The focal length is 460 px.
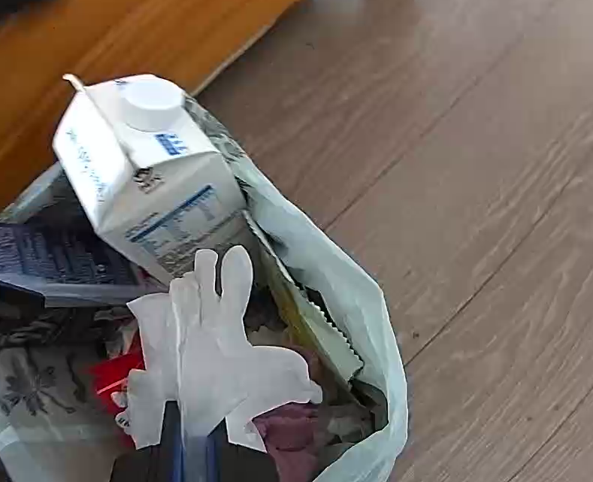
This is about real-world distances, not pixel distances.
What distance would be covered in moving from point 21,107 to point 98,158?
179mm

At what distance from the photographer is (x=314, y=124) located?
0.478m

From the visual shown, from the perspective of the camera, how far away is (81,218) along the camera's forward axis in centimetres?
29.8

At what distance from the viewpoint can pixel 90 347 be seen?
1.044ft

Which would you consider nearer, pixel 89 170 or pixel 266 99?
pixel 89 170

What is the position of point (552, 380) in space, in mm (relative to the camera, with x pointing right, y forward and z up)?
(234, 353, -112)

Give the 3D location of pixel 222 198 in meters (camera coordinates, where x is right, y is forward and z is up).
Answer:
(-0.038, 0.238, 0.022)

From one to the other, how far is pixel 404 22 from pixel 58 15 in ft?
1.274

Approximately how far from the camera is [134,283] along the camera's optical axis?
0.999 feet

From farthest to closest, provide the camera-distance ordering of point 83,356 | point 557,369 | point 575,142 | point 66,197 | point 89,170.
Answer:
point 575,142 → point 557,369 → point 83,356 → point 66,197 → point 89,170

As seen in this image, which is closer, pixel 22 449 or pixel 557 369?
pixel 22 449

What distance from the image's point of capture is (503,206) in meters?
0.413

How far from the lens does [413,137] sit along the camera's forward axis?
0.453 m

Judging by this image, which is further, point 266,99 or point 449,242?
point 266,99

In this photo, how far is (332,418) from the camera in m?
0.246

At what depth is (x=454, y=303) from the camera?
0.393 m

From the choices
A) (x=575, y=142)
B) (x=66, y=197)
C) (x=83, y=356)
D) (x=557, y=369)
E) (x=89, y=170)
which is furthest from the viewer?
(x=575, y=142)

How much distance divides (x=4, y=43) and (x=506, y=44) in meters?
0.507

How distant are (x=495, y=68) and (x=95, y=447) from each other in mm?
530

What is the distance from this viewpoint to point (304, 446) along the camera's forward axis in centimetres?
23.5

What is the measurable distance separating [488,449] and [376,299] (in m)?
0.257

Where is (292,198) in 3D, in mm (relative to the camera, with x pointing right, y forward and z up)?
(-3, 455, 42)

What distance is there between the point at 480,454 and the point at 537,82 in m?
0.385
